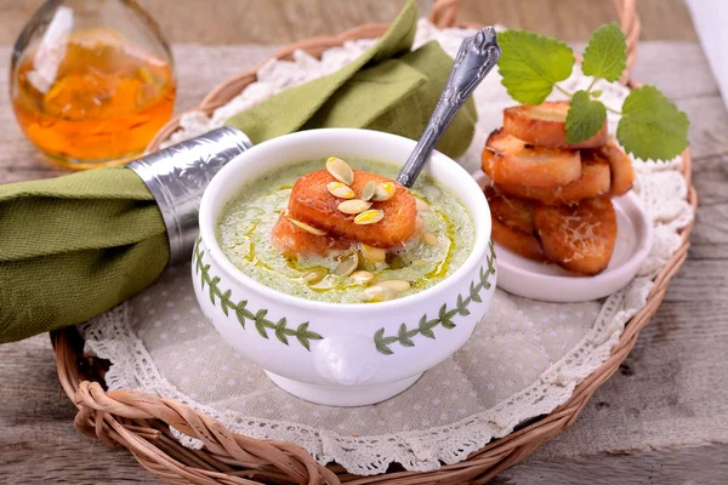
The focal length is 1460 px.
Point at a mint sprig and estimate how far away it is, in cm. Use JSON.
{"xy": [585, 109], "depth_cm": 70.4}
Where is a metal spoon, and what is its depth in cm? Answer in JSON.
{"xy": [454, 96], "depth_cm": 69.2}
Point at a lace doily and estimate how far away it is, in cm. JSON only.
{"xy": [450, 389], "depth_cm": 67.0}
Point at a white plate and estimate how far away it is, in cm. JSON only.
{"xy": [573, 283], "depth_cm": 71.7}
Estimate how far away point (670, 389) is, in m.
0.705
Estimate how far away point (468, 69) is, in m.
0.691
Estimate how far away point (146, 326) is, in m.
0.699
